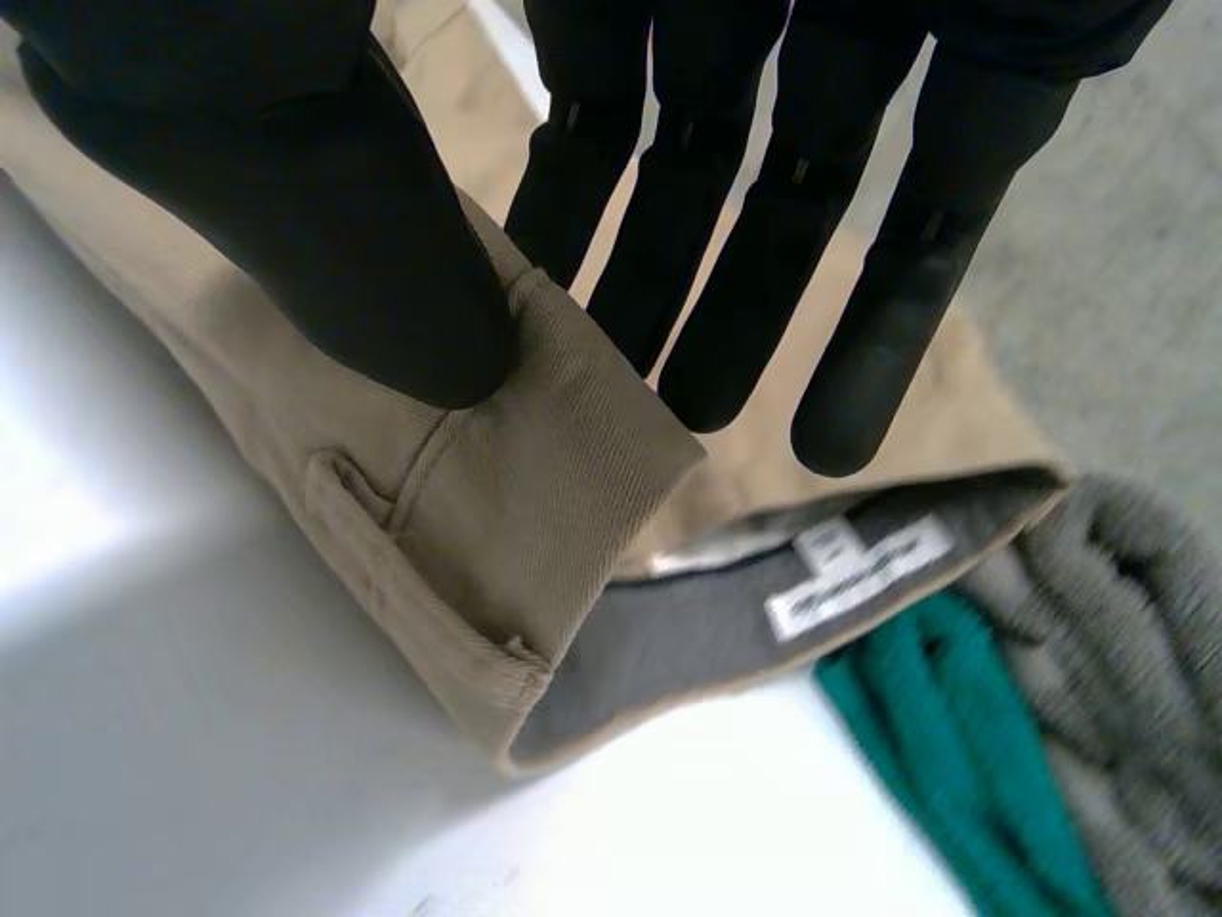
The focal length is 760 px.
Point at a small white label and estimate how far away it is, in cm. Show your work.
Location: (850, 581)
Edge pixels: (766, 602), (936, 520)
Apparent span = sqrt((936 - 766)^2 + (602 - 520)^2) = 189 px
Actual span: about 7.1 cm
Depth = focal length * actual span / apparent span = 760 * 7.1 / 189 = 28.6 cm
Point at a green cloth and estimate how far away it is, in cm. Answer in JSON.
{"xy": [923, 688], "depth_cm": 28.0}
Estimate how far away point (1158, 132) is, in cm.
53.3
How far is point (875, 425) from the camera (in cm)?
11.8
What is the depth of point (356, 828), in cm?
15.7
